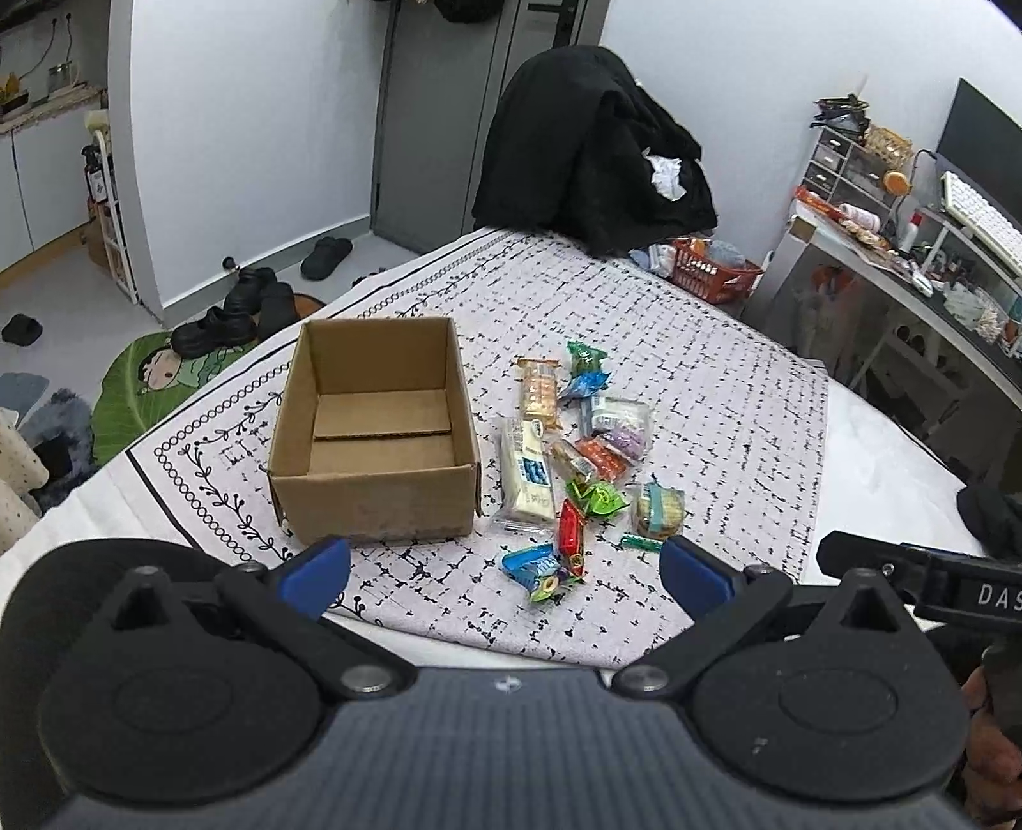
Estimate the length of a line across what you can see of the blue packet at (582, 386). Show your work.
True size ≈ 5.3 cm
Endpoints: (563, 390), (607, 381)
Apparent size = √((607 - 563)² + (390 - 381)²) = 45 px
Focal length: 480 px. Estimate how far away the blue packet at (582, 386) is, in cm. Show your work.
Distance from the camera = focal length · true size / apparent size = 480 · 5.3 / 45 = 56.5 cm
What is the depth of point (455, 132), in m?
1.335
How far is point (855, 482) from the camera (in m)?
0.530
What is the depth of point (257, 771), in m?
0.038
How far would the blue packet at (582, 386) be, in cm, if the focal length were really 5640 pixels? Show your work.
Distance from the camera = focal length · true size / apparent size = 5640 · 5.3 / 45 = 664.3 cm
